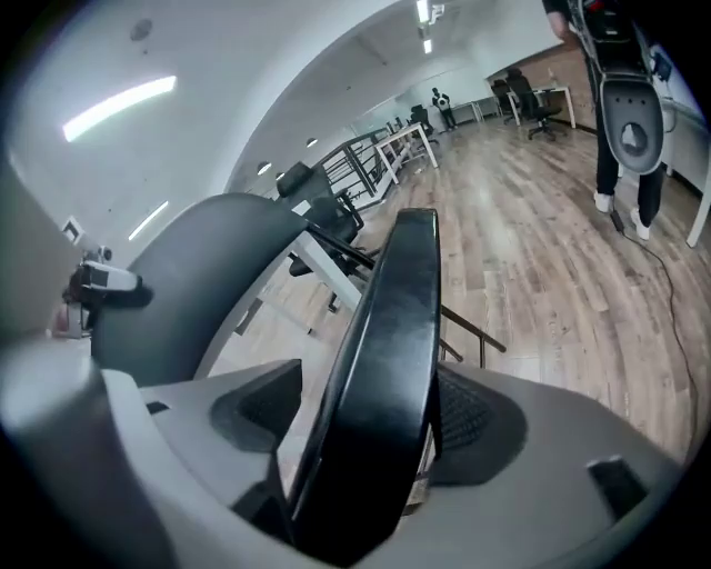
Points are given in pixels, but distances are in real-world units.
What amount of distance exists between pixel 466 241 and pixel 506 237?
0.876 feet

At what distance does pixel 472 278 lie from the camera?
0.833m

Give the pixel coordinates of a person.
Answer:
(607,167)

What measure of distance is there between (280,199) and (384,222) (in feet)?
3.806

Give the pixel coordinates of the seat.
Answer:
[389, 332]

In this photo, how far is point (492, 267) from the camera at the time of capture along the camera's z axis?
796mm

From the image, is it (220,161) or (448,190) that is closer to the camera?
(448,190)

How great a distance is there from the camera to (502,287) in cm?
69.3

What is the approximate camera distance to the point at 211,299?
23.4cm

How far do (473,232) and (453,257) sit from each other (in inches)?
10.78

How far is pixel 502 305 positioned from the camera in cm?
64.5

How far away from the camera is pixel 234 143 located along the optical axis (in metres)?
2.282

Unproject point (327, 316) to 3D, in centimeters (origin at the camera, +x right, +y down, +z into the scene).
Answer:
(-23.2, 29.9, 131.5)

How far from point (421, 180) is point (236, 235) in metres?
2.685

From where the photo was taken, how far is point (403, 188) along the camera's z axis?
2.384 m

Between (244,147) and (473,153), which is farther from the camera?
(244,147)

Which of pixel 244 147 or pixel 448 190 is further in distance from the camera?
pixel 244 147

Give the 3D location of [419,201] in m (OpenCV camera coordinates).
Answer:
(0.734, -0.898, 1.792)

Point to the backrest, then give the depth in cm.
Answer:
[200, 278], 22.0 cm

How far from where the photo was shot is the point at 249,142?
229.8 cm
